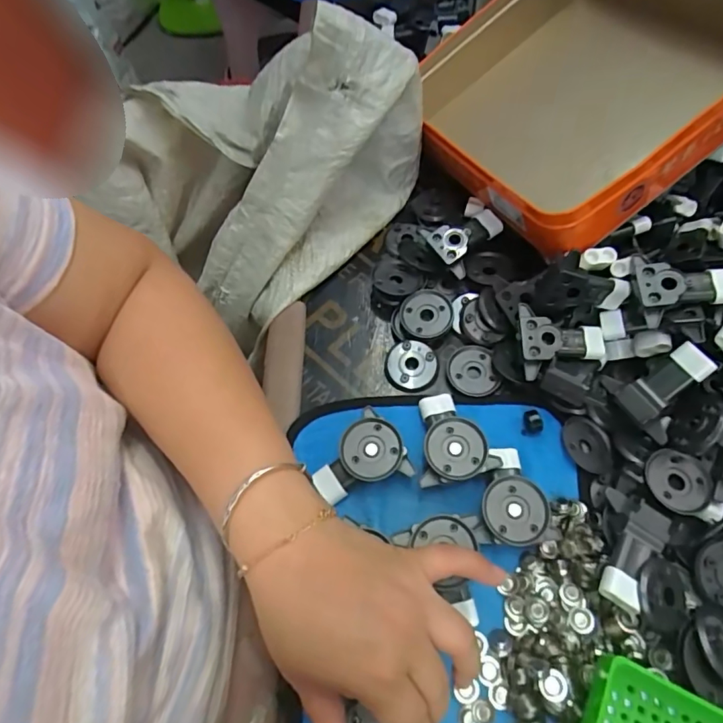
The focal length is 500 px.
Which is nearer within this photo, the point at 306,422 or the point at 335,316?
the point at 306,422

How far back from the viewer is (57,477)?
236mm

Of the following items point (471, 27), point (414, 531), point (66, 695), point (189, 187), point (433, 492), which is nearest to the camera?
point (66, 695)

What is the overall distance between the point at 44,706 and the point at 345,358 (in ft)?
0.871

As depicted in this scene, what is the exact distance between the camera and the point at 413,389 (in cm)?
38.7

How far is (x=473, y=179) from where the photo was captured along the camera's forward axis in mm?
414

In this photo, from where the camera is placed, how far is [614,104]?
1.665 ft

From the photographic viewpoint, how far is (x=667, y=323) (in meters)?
0.344

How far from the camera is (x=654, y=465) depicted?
0.325 metres

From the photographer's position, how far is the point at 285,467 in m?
0.275

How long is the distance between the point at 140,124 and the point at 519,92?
18.14 inches

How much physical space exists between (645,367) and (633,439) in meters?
0.063

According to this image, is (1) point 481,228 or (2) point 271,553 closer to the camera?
(2) point 271,553

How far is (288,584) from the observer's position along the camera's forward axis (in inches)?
9.68

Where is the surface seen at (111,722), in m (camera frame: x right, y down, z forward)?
(-0.112, 0.162, 0.235)

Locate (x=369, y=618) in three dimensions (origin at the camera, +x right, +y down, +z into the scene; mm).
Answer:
(4, 123, 242)

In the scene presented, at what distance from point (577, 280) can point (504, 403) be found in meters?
0.106

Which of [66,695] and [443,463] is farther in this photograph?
[443,463]

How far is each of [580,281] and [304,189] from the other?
22.3 cm

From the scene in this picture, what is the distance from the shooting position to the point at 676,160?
0.346 metres

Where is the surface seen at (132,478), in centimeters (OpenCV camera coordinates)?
(-13.3, 6.8, 30.1)

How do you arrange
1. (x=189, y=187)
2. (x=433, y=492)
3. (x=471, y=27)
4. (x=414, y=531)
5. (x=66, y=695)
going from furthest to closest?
(x=189, y=187), (x=471, y=27), (x=433, y=492), (x=414, y=531), (x=66, y=695)

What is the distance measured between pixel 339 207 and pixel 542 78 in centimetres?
28.1
